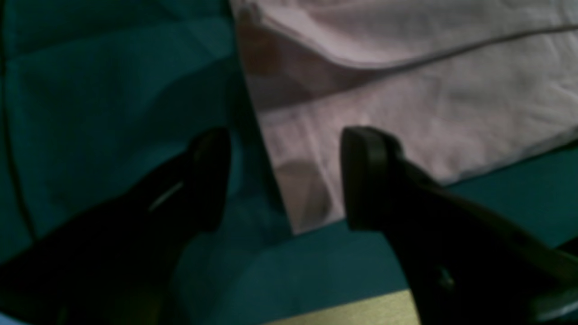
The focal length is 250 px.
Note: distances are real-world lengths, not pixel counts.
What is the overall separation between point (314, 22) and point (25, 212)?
0.182 metres

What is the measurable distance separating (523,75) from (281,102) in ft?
0.461

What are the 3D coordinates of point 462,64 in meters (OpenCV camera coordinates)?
(0.098, -0.055, 0.136)

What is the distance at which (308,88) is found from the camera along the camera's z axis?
13.3 centimetres

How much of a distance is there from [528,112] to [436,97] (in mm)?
57

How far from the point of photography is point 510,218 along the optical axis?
149 millimetres

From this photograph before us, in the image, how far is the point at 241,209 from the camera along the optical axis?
14.1 centimetres

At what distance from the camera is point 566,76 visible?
5.45 inches

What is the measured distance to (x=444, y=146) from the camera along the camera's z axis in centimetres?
13.8

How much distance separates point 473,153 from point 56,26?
0.234 metres

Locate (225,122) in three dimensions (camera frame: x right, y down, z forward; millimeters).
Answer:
(-35, -22, 136)

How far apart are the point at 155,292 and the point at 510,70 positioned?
7.87 inches

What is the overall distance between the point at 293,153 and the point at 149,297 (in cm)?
8.8

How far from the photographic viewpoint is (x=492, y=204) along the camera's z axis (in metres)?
0.148

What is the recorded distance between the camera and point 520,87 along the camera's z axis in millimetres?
138

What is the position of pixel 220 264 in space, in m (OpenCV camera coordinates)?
(-0.040, 0.059, 0.143)

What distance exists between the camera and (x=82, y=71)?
0.128 m

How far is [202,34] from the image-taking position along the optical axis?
5.16 inches
